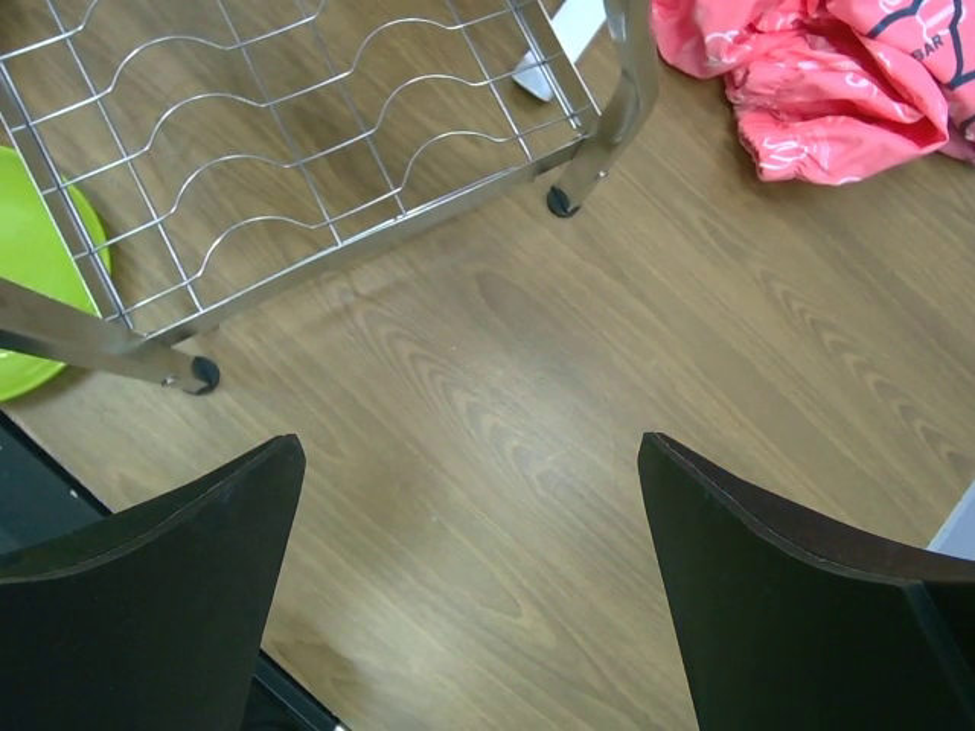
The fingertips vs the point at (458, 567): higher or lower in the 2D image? Higher.
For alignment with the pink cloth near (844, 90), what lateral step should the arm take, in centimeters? Right 23.7 cm.
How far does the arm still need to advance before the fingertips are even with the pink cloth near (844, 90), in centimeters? 30.1 cm.
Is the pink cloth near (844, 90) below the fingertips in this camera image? No.
